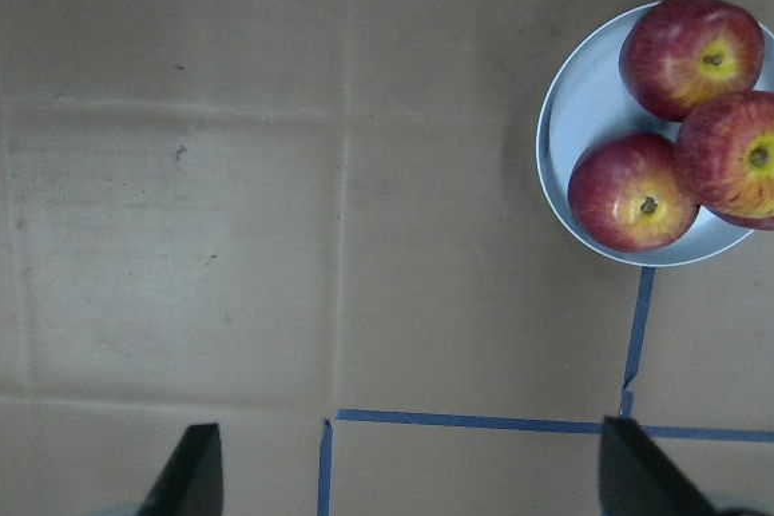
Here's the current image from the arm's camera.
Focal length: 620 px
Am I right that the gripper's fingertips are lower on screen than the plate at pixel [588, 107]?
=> yes
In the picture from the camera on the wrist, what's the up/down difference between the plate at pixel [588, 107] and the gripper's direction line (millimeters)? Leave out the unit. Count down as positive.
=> -103
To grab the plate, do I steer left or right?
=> right
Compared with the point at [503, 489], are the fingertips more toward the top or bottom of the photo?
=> top
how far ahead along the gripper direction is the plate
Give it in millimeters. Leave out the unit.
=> 287
